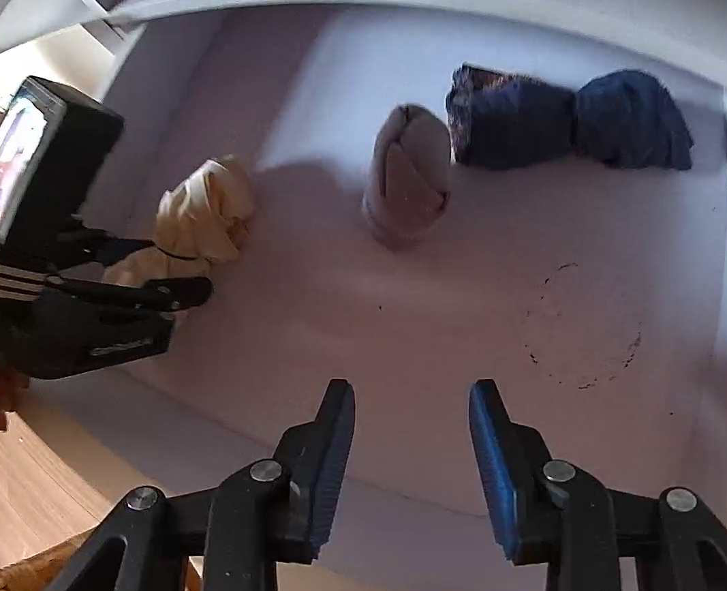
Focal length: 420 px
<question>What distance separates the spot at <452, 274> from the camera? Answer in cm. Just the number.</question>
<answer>23.0</answer>
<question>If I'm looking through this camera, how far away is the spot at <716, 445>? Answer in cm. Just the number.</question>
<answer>15.9</answer>
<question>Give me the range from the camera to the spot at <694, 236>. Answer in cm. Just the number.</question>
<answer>19.8</answer>
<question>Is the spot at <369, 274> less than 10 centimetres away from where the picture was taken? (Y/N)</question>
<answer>N.</answer>
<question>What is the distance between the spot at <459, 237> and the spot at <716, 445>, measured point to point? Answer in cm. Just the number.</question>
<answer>19.7</answer>
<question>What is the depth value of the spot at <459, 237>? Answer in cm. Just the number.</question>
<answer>23.2</answer>
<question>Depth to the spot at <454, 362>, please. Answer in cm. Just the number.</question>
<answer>22.3</answer>
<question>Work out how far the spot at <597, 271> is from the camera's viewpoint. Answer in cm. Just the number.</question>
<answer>21.1</answer>
